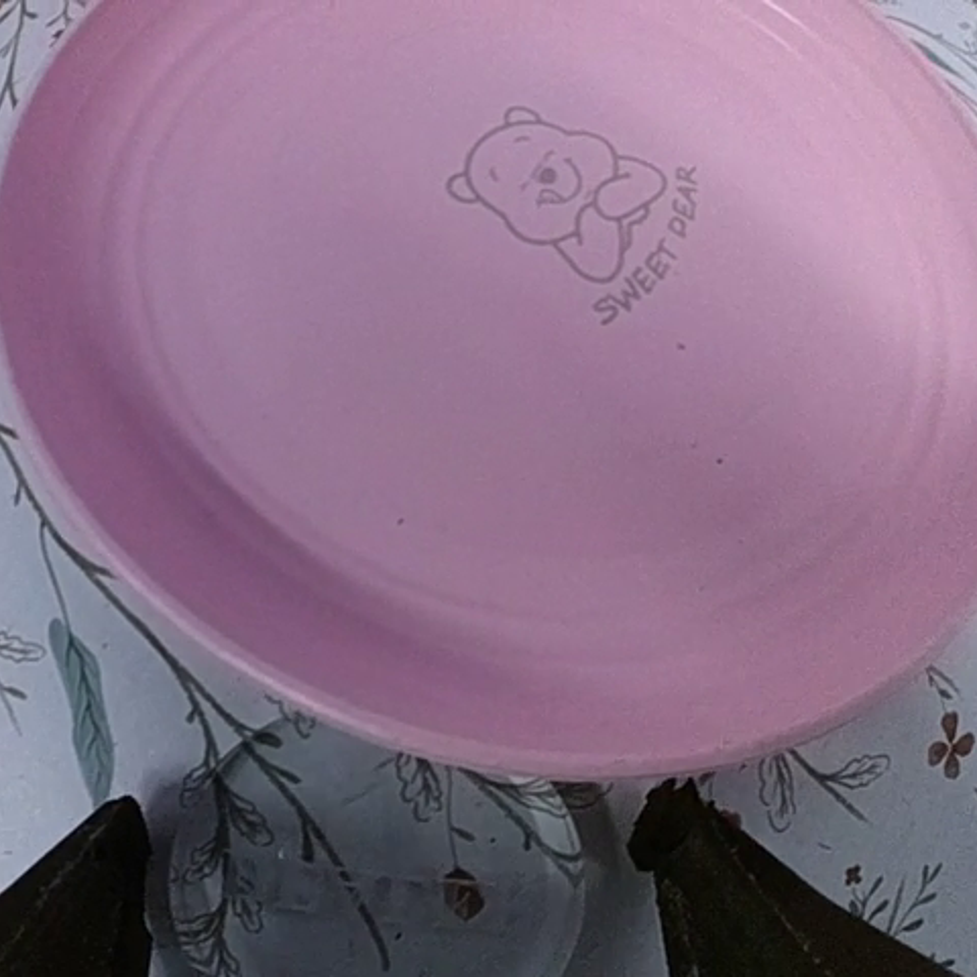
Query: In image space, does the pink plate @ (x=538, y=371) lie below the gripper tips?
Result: No.
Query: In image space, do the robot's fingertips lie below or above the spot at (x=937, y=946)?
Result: The robot's fingertips appear above the spot at (x=937, y=946) in the 2D image.
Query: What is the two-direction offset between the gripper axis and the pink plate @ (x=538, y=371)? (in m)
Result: Move the gripper 0.023 m right and 0.057 m up.
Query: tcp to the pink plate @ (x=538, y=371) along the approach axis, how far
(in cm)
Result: 4.5 cm in the pointing direction.
